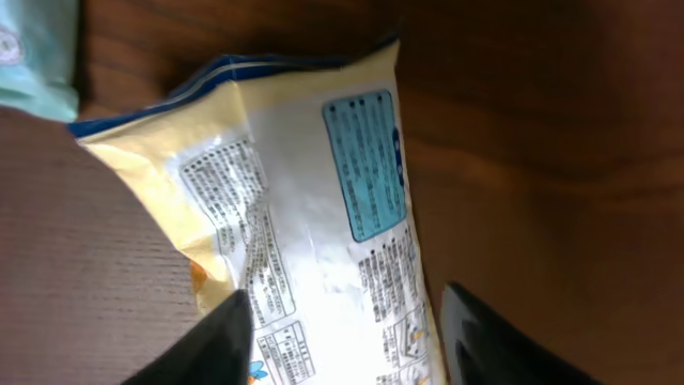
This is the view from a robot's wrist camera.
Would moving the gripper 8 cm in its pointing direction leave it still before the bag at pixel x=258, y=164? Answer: No
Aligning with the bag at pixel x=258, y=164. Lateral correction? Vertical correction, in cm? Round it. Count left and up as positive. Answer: (+3, +3)
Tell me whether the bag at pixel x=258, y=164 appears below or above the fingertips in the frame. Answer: Above
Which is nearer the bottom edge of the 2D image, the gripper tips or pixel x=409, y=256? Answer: The gripper tips
